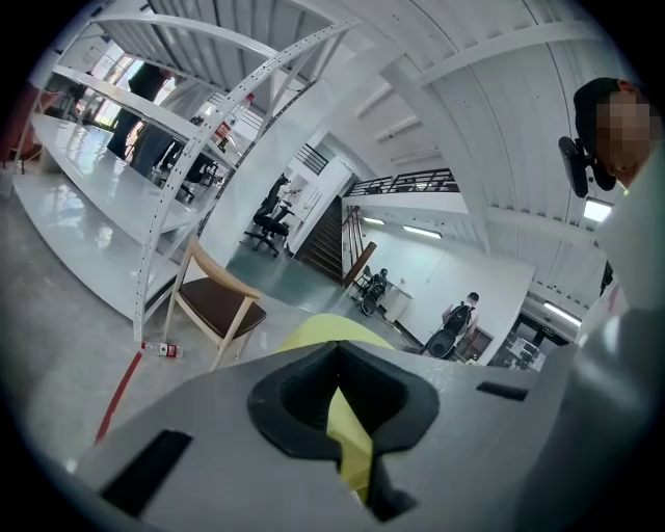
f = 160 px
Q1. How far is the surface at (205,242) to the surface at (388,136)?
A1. They're about 793.6 cm apart.

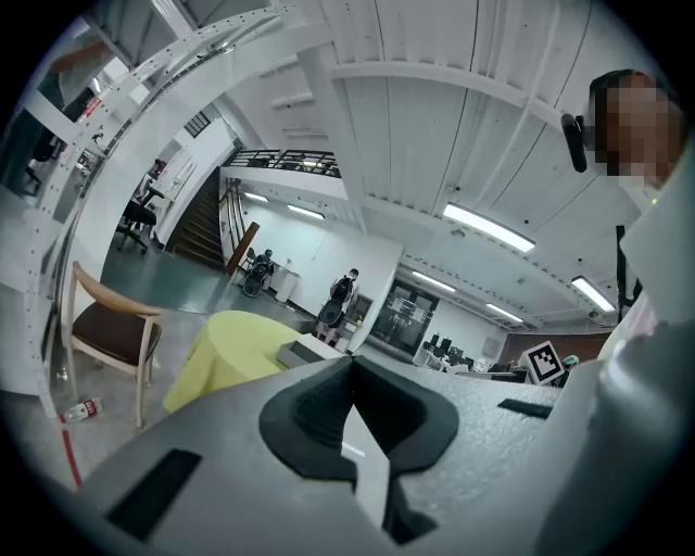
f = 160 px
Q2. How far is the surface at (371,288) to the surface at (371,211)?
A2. They're about 170.9 cm apart.

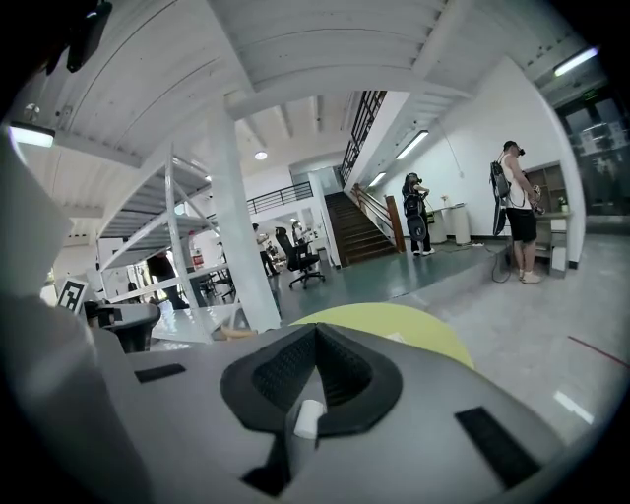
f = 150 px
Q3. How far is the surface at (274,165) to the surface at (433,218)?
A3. They're about 699.3 cm apart.

